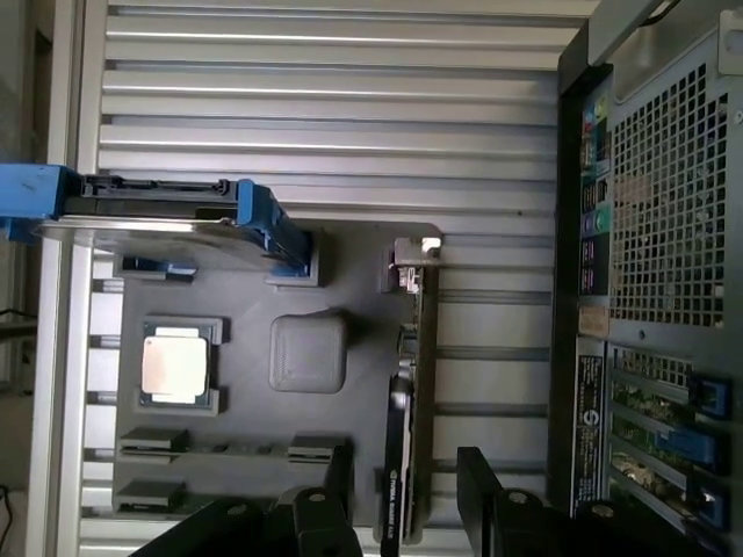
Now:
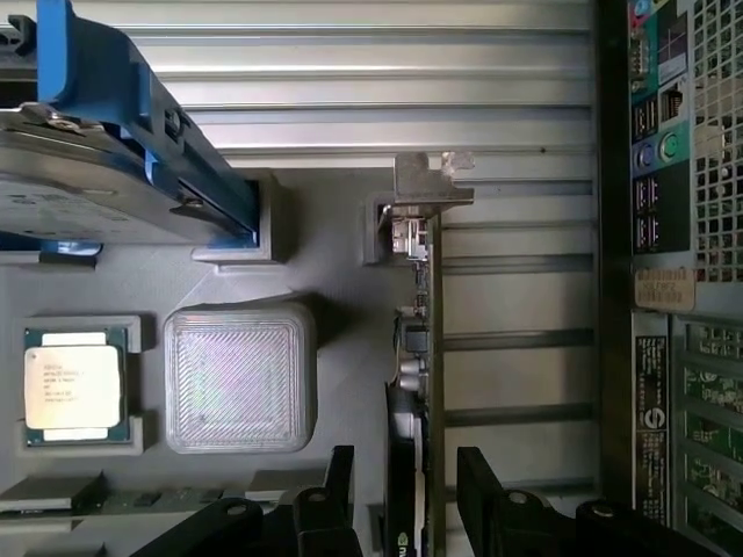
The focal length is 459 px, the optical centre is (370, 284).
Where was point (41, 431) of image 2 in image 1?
[150, 394]
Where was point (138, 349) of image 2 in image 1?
[219, 342]
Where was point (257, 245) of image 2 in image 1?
[307, 275]
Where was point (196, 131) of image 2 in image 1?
[285, 215]
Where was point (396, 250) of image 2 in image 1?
[401, 284]
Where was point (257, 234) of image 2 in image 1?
[308, 268]
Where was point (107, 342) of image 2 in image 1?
[199, 336]
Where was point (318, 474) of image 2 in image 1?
[337, 440]
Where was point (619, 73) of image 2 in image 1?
[574, 162]
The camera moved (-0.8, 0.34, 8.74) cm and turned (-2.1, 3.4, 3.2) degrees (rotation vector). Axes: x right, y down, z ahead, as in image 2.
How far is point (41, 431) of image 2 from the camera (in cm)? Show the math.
In image 1: (150, 394)
Lens distortion: small
With the camera's turn undone = (150, 394) rotated by (2.1, -3.4, -3.2) degrees = (124, 393)
Disparity in x = 124 - 41 = 83 px
Pixels from centre = 124 - 370 = -246 px
Depth = (focal length × move right - pixels from centre × move ahead) / disparity = (459 × (-0.8) - (-246) × 8.74) / 83 = (-367.2 - (-2150.04)) / 83 = 1782.84 / 83 = 21.5 cm
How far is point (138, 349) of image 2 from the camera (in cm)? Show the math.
In image 1: (219, 342)
Lens distortion: small
With the camera's turn undone = (219, 342) rotated by (2.1, -3.4, -3.2) degrees = (192, 335)
Disparity in x = 192 - 138 = 54 px
Pixels from centre = 192 - 370 = -178 px
Depth = (focal length × move right - pixels from centre × move ahead) / disparity = (459 × (-0.8) - (-178) × 8.74) / 54 = (-367.2 - (-1555.72)) / 54 = 1188.52 / 54 = 22.0 cm
